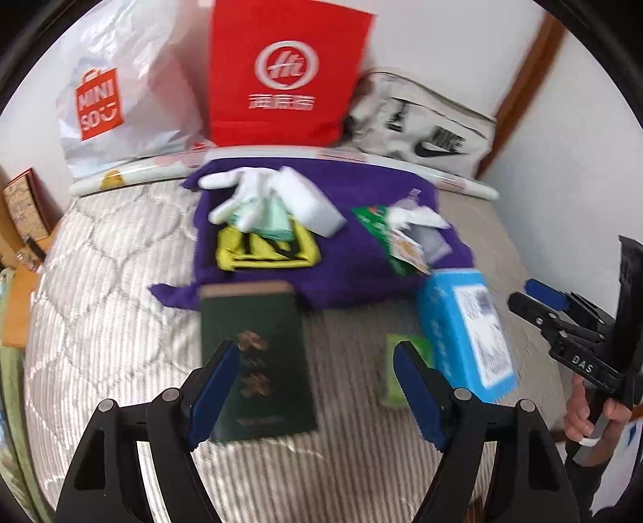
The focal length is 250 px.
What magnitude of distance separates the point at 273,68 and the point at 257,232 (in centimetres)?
25.4

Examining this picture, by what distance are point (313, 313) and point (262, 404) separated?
0.12 m

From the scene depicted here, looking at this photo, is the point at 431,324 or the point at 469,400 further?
the point at 431,324

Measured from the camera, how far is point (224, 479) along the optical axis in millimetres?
157

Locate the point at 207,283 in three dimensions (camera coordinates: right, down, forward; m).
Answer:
(-0.098, 0.004, 0.204)

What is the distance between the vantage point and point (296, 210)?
0.24 m

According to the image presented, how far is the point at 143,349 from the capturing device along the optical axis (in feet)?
0.65

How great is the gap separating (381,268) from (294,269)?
10.7 centimetres

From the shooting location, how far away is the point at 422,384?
81mm

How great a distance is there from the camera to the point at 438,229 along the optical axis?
330mm

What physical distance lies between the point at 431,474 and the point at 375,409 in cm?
11.4

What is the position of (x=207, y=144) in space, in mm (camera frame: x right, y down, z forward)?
(-187, -230, 346)

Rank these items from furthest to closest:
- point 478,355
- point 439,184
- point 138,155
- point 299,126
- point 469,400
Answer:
point 439,184, point 299,126, point 138,155, point 478,355, point 469,400

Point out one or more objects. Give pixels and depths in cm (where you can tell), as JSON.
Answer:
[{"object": "yellow-and-black pouch", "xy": [265, 258], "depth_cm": 24.7}, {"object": "small green packet", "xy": [391, 388], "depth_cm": 20.8}, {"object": "dark green box", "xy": [257, 354], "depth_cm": 16.5}, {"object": "white plastic shopping bag", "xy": [121, 97]}, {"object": "purple towel", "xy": [362, 193], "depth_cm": 35.5}, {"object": "white sponge block", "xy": [310, 201], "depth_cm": 23.8}]

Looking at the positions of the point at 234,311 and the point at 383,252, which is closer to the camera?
the point at 234,311

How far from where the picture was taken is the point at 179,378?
0.20 metres

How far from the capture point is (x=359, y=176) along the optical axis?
0.35 metres

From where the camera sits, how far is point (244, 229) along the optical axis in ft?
0.74
